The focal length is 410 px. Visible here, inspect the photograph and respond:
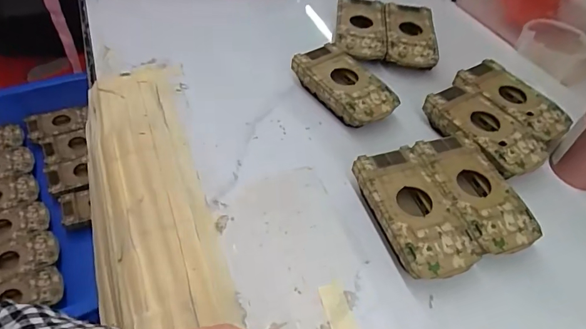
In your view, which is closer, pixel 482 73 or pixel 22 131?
pixel 482 73

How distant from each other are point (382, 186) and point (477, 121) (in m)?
0.128

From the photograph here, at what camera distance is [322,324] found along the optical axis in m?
0.247

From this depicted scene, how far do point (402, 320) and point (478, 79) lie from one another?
0.234 metres

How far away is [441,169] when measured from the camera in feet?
0.989

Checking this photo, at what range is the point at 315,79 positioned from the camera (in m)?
0.362

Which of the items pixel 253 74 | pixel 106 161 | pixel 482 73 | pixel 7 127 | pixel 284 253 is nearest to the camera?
pixel 284 253

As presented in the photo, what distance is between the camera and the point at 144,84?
37.5 centimetres

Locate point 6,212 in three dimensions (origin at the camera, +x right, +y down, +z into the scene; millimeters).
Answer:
(-361, 61, 522)

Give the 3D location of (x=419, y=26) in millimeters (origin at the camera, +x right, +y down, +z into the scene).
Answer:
(130, -141, 424)

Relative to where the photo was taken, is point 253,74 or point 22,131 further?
point 253,74

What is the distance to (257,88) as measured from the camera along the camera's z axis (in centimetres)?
73.0

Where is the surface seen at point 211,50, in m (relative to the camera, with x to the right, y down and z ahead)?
(-0.135, -0.190, 0.688)

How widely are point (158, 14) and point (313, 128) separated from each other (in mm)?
346

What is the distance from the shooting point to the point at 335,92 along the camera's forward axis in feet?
1.144

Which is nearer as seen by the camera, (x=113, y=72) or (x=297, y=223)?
(x=297, y=223)

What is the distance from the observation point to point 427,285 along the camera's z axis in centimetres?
26.4

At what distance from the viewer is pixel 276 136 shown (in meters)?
0.344

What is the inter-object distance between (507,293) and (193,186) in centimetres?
22.3

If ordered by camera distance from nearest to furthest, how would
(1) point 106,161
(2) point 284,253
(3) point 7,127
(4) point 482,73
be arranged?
(2) point 284,253 → (1) point 106,161 → (4) point 482,73 → (3) point 7,127

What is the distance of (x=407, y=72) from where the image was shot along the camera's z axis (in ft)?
1.344

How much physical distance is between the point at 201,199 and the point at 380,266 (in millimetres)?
131

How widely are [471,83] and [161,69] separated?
28.1 cm
